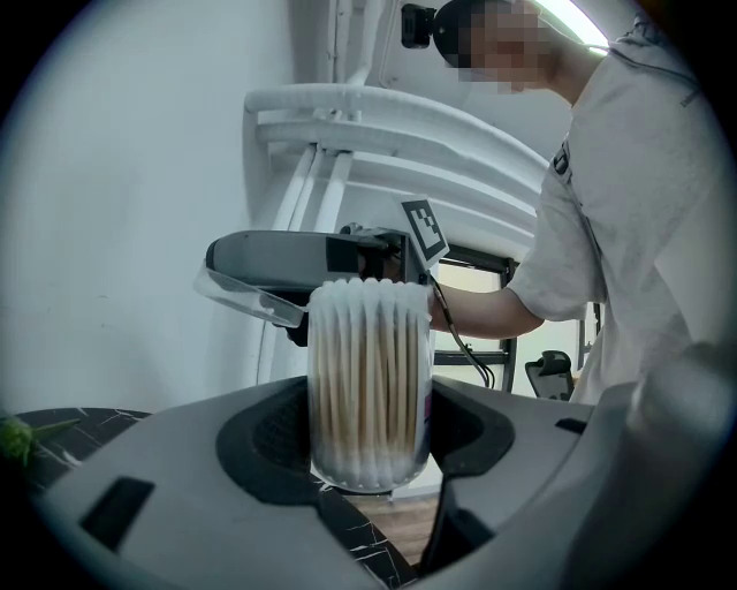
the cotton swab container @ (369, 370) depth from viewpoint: 6.6 cm
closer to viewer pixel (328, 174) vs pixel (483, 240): pixel (328, 174)
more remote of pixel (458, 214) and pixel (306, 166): pixel (458, 214)
